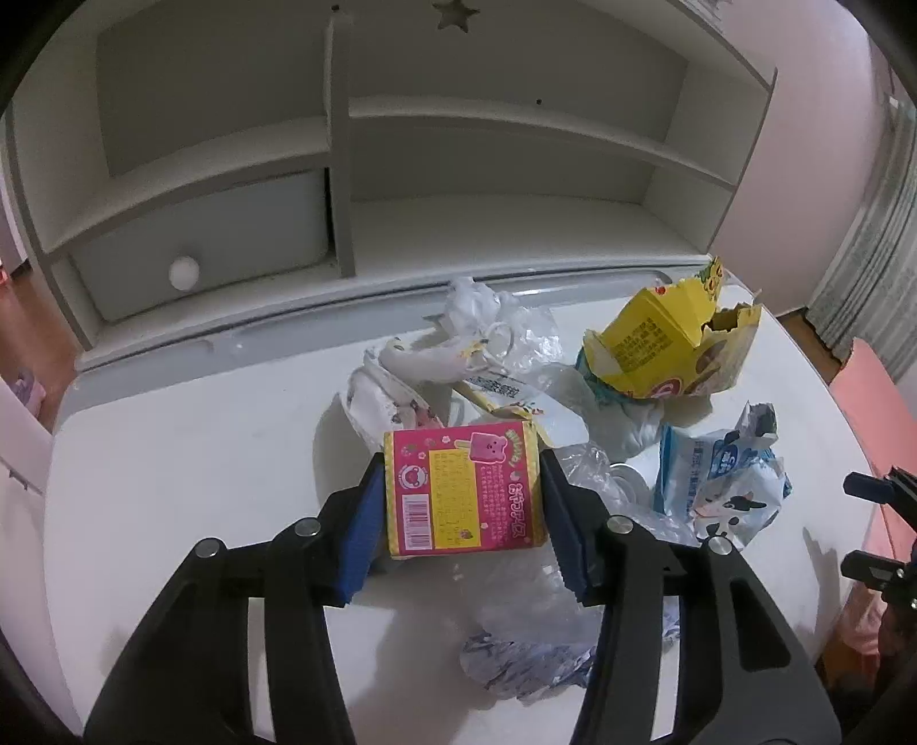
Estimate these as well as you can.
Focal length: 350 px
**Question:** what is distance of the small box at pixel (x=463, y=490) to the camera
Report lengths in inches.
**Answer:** 4.1 in, roughly.

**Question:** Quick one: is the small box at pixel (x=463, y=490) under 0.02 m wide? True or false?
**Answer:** False.

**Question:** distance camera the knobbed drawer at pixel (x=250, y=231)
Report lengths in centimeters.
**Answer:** About 20.3 cm from the camera.

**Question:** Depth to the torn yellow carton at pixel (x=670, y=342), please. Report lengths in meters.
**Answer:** It's about 0.127 m away.

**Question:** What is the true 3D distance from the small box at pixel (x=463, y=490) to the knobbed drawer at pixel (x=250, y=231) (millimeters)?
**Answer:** The distance is about 225 mm.

